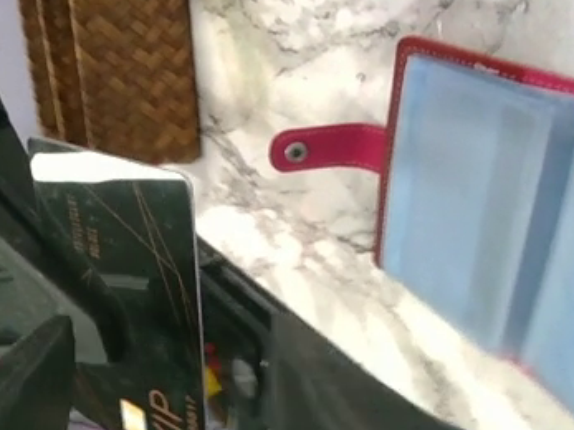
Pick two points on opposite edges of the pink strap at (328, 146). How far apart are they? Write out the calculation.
Actual span ≈ 1.8 cm
Edges: (328, 125), (328, 167)
Apparent span = 167 − 125 = 42 px
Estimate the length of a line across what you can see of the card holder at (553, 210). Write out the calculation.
Actual span ≈ 9.7 cm
Edges: (476, 343), (555, 78)
Apparent span = √((555 − 476)² + (343 − 78)²) = 277 px
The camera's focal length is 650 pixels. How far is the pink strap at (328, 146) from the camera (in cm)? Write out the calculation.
Distance = focal length × actual span / apparent span = 650 × 1.8 / 42 = 27.9 cm
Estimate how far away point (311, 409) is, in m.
0.091
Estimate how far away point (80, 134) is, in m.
0.518
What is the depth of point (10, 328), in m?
0.185
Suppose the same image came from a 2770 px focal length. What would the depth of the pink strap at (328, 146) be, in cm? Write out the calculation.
Distance = focal length × actual span / apparent span = 2770 × 1.8 / 42 = 118.7 cm
